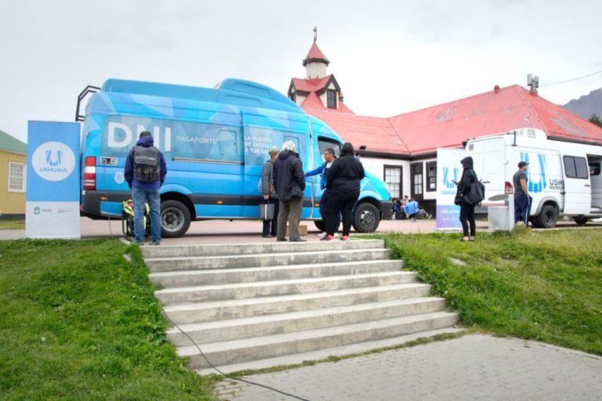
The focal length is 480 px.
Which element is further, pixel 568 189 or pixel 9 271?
pixel 568 189

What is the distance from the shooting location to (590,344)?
5.27 m

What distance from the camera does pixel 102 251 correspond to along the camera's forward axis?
650 centimetres

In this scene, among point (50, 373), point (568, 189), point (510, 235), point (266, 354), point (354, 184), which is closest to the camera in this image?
point (50, 373)

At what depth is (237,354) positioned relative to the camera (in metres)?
4.60

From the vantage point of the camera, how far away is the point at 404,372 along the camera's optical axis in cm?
437

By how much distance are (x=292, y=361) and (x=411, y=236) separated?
5.24 m

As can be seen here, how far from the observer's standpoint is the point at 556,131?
22.6 metres

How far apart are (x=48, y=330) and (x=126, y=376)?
3.92 ft

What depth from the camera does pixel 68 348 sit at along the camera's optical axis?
412cm

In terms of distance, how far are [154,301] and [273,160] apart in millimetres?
4607

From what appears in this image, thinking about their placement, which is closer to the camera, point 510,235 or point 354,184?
point 354,184

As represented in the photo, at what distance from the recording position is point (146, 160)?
6.92 meters

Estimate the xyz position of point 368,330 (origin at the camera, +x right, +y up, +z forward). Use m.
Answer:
(0.76, -1.46, 5.37)

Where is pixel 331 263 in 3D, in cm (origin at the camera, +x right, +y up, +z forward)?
(45, -93, 705)

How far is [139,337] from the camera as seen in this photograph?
4.45 metres

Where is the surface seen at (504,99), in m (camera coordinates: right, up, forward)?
(11.11, 5.50, 26.02)

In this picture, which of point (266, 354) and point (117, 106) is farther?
point (117, 106)

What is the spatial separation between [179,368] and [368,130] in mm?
25393

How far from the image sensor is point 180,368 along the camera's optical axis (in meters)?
4.13

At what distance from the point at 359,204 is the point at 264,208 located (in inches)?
105

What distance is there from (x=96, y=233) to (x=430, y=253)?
7.81 m

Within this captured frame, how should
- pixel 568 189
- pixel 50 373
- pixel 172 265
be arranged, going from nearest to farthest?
1. pixel 50 373
2. pixel 172 265
3. pixel 568 189
